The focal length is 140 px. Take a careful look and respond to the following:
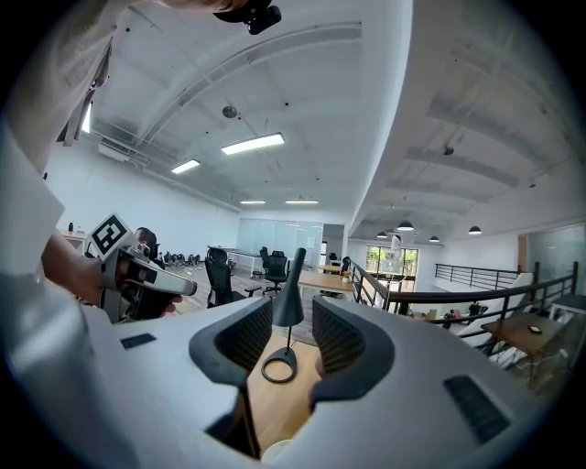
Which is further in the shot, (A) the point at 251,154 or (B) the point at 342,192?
(B) the point at 342,192

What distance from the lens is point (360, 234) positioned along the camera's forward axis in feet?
20.080

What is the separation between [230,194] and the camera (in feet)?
18.501

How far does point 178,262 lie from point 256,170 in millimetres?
4303

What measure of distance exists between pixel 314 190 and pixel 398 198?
323.2 cm

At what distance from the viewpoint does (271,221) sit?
5772mm

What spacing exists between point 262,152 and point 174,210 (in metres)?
3.759

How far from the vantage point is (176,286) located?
0.162m

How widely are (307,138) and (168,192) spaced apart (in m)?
4.870

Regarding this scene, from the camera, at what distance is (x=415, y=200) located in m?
4.042

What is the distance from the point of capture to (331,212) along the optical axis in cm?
544.1

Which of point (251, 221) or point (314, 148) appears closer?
point (314, 148)

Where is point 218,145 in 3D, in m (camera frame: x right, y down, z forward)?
(-2.050, -2.299, 3.050)

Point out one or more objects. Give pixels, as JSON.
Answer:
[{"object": "plate", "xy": [274, 450]}]

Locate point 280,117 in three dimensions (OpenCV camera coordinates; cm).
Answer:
(-27.9, -219.4, 221.2)

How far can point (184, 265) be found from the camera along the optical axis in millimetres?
4237

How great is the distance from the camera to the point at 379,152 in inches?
45.60
